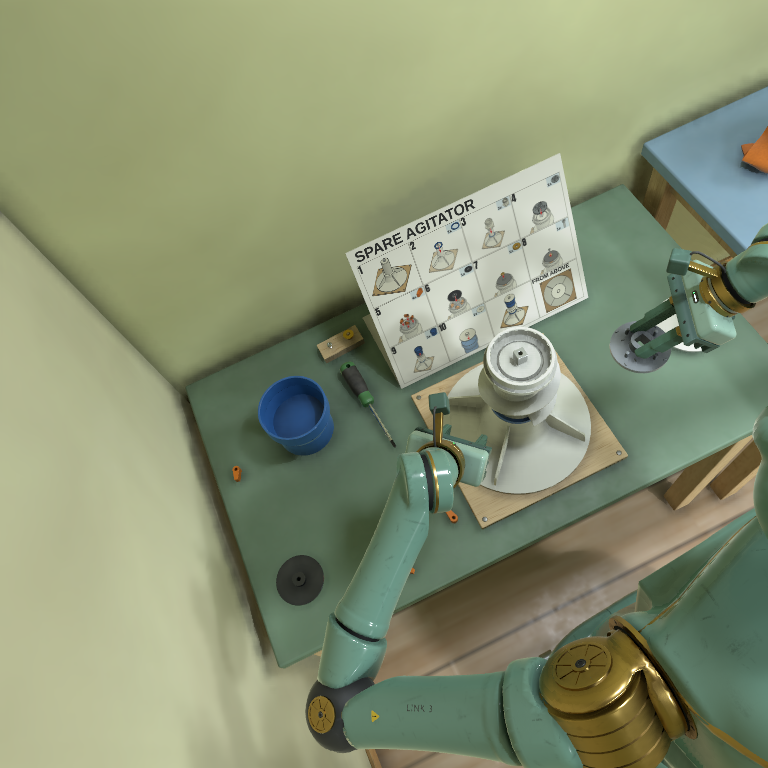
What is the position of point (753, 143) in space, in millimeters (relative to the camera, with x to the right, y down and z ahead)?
(735, -478, 1280)

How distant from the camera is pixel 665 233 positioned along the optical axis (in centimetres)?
134.3

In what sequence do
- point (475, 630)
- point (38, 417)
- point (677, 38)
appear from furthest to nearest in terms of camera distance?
point (475, 630)
point (677, 38)
point (38, 417)

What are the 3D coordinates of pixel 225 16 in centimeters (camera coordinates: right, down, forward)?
(-19.7, -45.7, 80.0)

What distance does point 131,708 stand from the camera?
0.626m

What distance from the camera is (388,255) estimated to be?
112.9 cm

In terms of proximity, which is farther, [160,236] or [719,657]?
[160,236]

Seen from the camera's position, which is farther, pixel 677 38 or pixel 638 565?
pixel 638 565

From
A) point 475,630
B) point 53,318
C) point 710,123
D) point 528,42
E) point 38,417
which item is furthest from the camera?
point 475,630

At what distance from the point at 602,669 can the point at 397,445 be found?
0.660 m

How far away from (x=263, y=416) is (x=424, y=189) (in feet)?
1.699

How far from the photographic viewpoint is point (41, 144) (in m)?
0.833

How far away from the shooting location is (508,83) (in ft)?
3.536

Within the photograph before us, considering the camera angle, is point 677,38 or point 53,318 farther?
point 677,38

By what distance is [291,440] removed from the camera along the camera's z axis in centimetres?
114.3

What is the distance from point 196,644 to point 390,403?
1.879ft

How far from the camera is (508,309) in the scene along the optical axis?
4.109 ft

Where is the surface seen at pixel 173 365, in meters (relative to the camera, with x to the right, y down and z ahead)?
(-0.428, -0.038, 1.308)

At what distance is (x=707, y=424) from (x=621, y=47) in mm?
678

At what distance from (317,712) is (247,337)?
0.785m

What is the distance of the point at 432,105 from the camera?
1048 millimetres

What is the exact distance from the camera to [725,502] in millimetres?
1756

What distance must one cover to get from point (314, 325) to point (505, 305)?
1.366 ft
